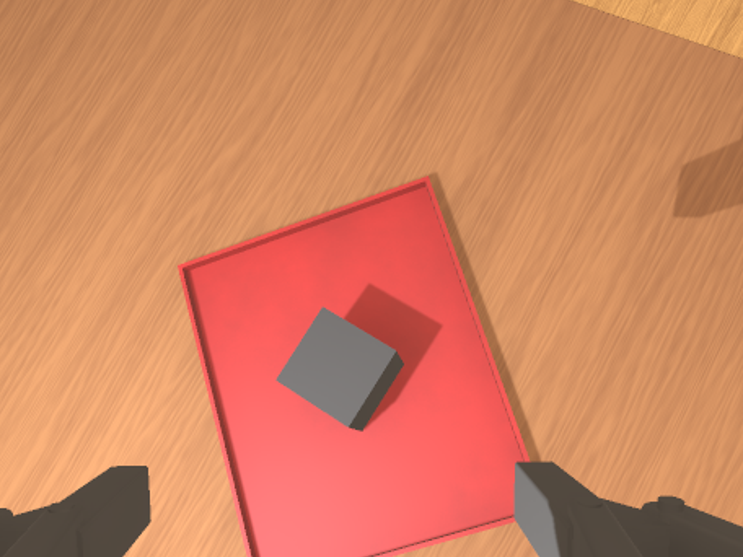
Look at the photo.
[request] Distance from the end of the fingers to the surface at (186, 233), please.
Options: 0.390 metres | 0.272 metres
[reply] 0.390 metres
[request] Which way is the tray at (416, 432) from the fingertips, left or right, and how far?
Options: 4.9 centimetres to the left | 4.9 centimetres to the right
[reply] 4.9 centimetres to the right
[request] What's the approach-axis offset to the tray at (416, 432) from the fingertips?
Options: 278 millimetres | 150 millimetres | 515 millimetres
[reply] 278 millimetres
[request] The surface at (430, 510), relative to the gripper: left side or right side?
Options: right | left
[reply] right
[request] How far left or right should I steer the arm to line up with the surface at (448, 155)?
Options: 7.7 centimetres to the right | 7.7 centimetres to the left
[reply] 7.7 centimetres to the right
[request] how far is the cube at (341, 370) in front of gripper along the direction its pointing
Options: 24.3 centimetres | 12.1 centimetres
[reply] 24.3 centimetres
